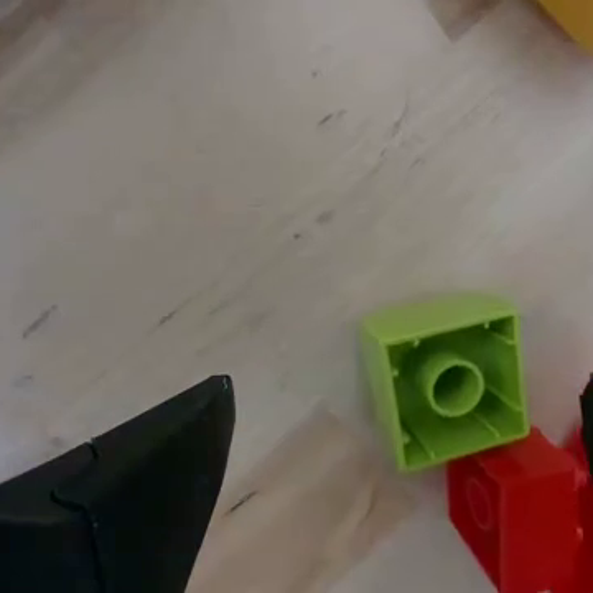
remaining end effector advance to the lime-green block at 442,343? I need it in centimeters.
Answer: 1.4 centimeters more.
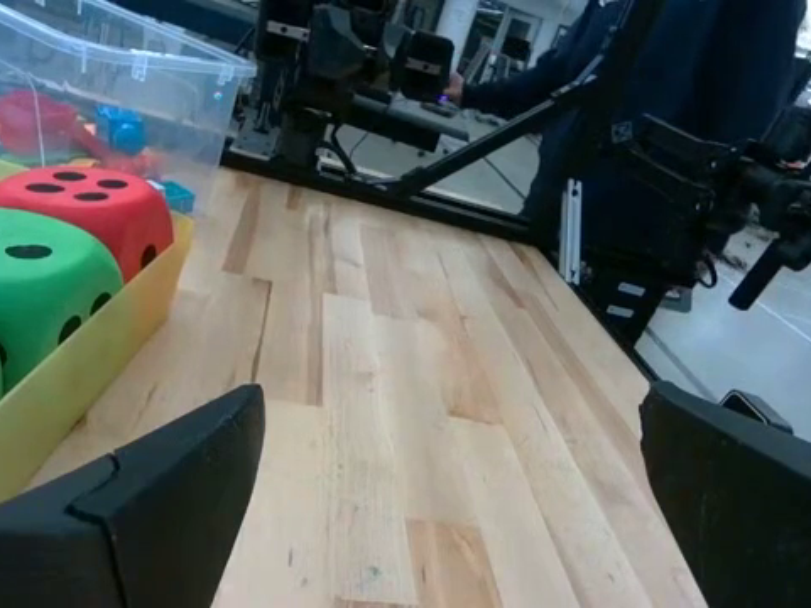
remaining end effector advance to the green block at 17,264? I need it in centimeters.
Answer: 12.7 centimeters more.
